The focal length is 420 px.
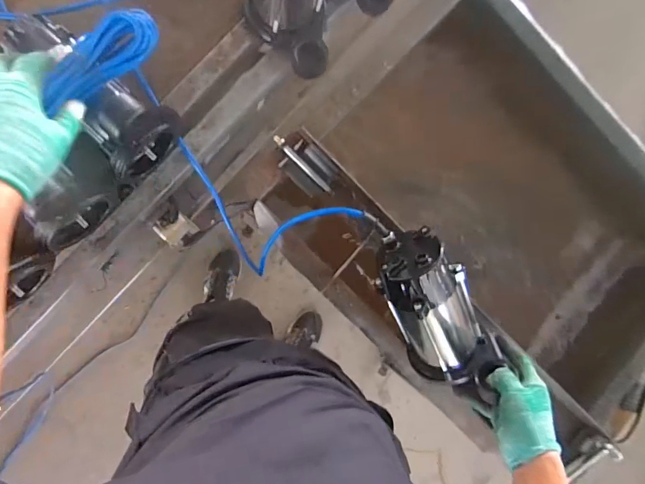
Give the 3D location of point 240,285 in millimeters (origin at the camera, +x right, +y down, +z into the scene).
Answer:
(-285, 148, 1403)

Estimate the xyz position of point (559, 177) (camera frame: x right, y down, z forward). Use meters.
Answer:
(0.491, -0.135, 0.915)

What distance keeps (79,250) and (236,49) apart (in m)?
0.39

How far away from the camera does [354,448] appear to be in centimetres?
37.5

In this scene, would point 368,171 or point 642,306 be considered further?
point 368,171

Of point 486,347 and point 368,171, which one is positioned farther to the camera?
point 368,171

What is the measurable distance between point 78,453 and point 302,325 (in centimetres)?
81.8

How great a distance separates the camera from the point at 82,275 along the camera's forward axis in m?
1.28

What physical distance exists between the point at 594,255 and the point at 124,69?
912 millimetres

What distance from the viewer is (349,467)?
331 millimetres

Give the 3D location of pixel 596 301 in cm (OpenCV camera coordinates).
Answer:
(55.1, 12.1, 89.2)

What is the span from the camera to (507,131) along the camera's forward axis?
974mm

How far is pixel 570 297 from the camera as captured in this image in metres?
0.91

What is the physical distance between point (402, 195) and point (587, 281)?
51.9cm

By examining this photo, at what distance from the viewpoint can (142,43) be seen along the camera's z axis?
1.603 ft

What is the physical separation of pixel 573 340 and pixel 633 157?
377 mm

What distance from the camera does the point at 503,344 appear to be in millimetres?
628

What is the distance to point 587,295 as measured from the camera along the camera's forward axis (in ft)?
2.94

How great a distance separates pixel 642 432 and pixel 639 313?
3.698 feet

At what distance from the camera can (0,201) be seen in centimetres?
33.4

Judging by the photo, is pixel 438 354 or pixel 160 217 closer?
pixel 438 354

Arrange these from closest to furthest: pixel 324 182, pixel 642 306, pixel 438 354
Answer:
pixel 438 354 < pixel 324 182 < pixel 642 306

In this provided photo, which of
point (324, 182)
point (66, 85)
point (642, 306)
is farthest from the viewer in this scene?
point (642, 306)
